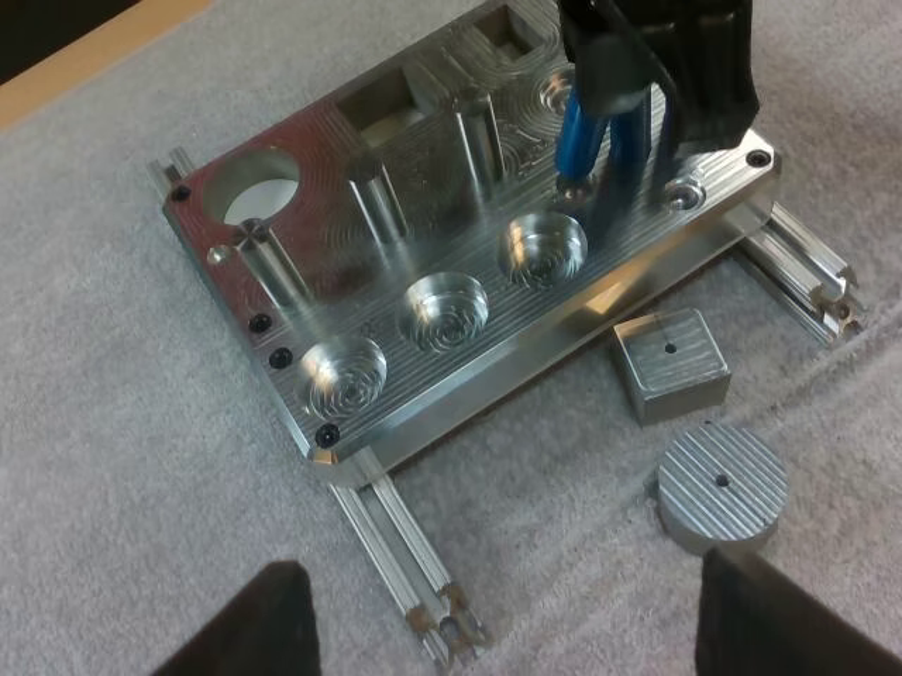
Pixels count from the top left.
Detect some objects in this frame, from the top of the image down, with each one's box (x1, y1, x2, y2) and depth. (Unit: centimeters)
- metal plate with holes: [165, 0, 779, 486]; 39.1 cm
- metal peg: [454, 89, 505, 189]; 36.7 cm
- metal peg: [348, 154, 407, 244]; 36.2 cm
- metal peg: [235, 218, 311, 307]; 35.3 cm
- square metal block: [614, 310, 731, 425]; 37.1 cm
- metal plate with holes: [658, 424, 788, 555]; 35.0 cm
- aluminum extrusion rail: [331, 476, 490, 672]; 34.8 cm

